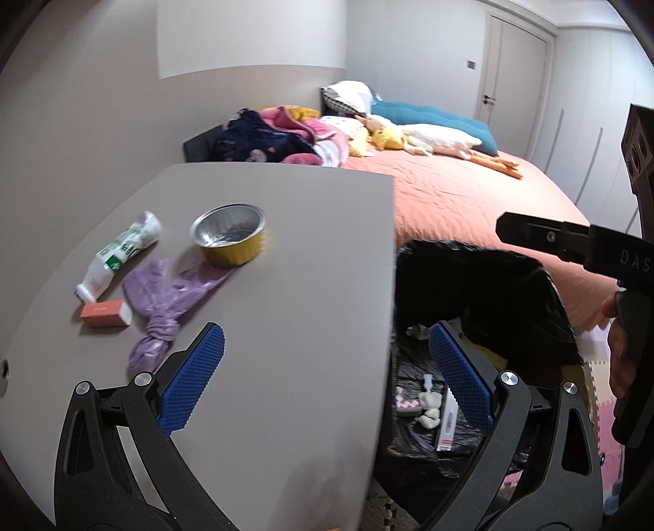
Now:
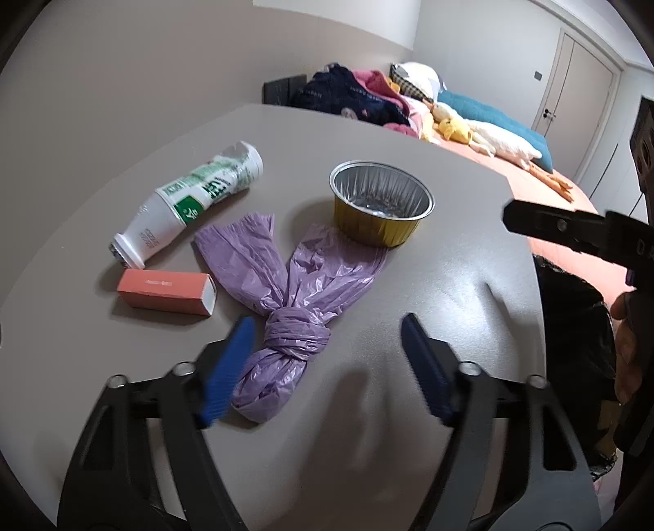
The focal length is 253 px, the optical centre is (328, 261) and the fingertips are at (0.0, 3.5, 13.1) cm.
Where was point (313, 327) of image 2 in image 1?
[165, 320]
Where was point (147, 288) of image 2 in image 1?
[94, 313]
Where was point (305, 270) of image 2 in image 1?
[176, 290]
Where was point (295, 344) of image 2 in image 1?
[155, 330]
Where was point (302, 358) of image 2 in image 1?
[159, 337]
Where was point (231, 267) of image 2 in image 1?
[138, 295]
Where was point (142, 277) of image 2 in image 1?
[92, 308]
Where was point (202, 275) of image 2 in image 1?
[120, 301]
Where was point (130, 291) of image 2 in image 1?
[85, 316]
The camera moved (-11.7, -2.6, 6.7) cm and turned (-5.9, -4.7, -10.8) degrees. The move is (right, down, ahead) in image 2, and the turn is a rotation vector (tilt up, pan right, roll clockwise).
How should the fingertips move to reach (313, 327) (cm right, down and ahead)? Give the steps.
Same point in image 1: (165, 320)
Lens distortion: too large to triangulate
Estimated depth ≈ 12.0 cm
Right of the camera = (x - centre x) × depth / focal length = (313 - 328) × 12.0 / 253 = -0.7 cm
Down from the camera = (y - centre y) × depth / focal length = (327 - 261) × 12.0 / 253 = 3.1 cm
Offset = (right, down, depth) - fingertips = (-0.7, 3.1, 12.0) - (0.0, 3.5, 13.1) = (-0.7, -0.4, -1.1) cm
If I closed now, would that point be between the fingertips? yes
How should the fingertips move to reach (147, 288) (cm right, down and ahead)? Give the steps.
Same point in image 1: (94, 313)
Lens distortion: large, but it mostly cancels out here
Corrected for the turn = (94, 313) rotated by (5.9, 4.7, 10.8) degrees = (128, 245)
Parallax in y = 245 - 288 = -43 px
Pixels from centre = 245 - 261 = -16 px
Depth = (focal length × move down - pixels from centre × move ahead) / parallax = (253 × (-2.6) - (-16) × 6.7) / (-43) = (-657.8 - (-107.2)) / (-43) = -550.6 / (-43) = 12.8 cm
Right of the camera ≈ -11.3 cm
Down from the camera ≈ 1.7 cm
Offset = (right, down, depth) - fingertips = (-11.3, 1.7, 12.8) - (0.0, 3.5, 13.1) = (-11.3, -1.8, -0.3) cm
If I closed now, would that point be between the fingertips? no
